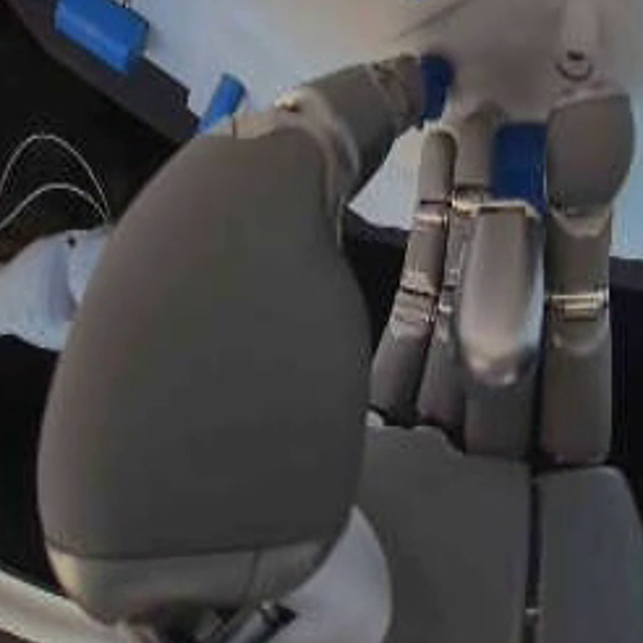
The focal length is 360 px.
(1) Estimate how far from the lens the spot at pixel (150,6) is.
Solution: 16.2 cm
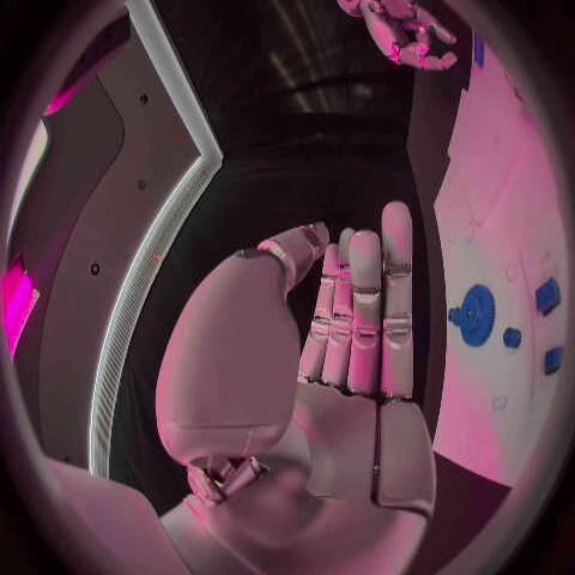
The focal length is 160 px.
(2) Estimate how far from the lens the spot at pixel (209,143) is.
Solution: 114.6 cm
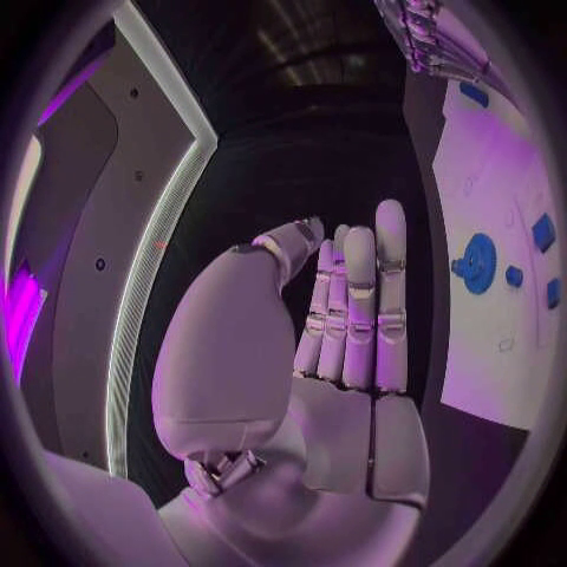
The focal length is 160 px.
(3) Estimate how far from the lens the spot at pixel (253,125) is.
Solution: 106.4 cm
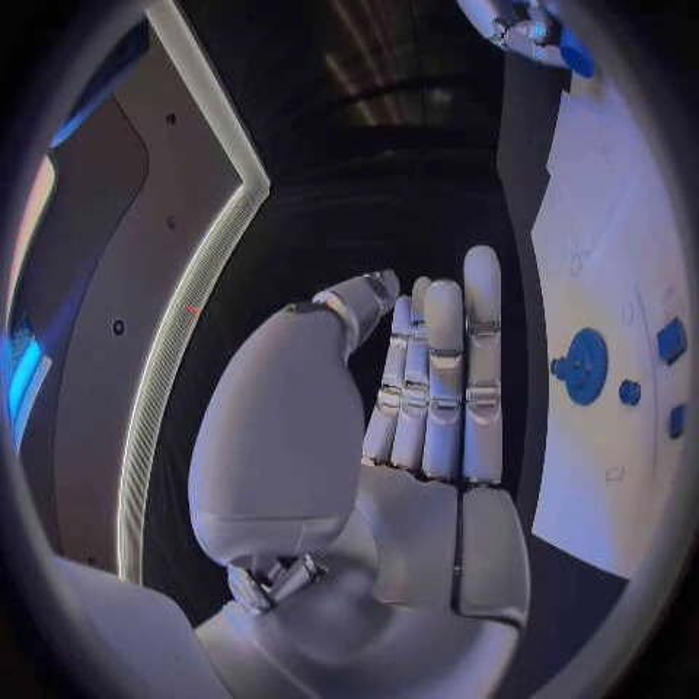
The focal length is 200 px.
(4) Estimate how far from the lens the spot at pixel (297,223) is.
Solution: 100.2 cm
